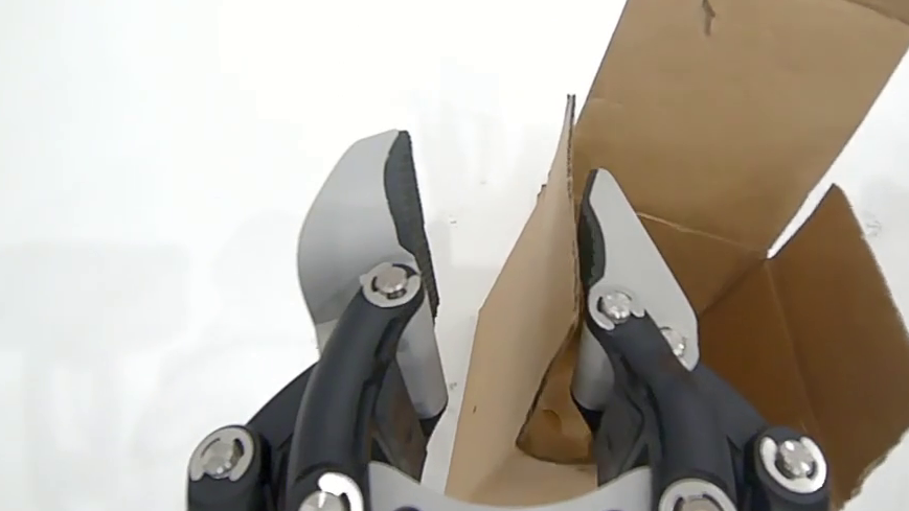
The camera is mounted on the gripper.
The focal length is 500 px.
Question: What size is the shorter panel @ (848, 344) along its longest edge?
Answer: 6.6 cm.

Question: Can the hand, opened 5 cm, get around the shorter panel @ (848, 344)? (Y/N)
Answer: Y.

